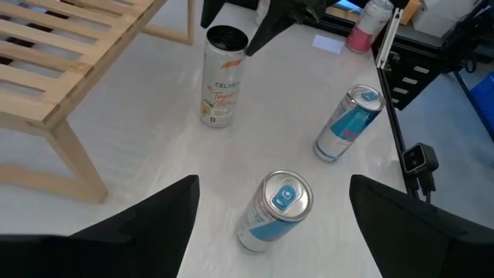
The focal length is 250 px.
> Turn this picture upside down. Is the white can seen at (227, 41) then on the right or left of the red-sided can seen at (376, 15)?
Right.
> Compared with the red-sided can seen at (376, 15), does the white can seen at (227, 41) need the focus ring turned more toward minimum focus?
Yes.
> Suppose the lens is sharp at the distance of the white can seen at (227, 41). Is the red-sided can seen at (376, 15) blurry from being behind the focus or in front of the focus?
Behind the focus.
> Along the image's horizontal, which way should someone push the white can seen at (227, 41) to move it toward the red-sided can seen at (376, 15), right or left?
Right.
